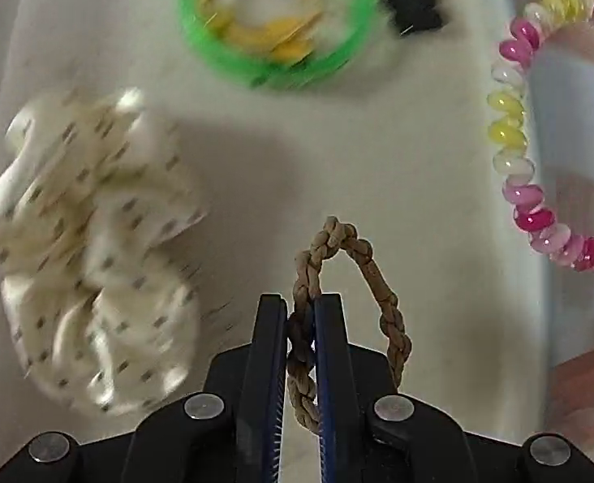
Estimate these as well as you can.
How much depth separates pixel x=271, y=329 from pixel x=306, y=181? 2.9 inches
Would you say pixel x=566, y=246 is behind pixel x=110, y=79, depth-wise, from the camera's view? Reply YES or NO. NO
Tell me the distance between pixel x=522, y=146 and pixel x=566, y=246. 1.0 inches
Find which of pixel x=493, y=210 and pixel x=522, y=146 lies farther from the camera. pixel x=493, y=210
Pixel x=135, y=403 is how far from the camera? 5.9 inches
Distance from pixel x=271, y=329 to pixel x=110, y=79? 4.8 inches
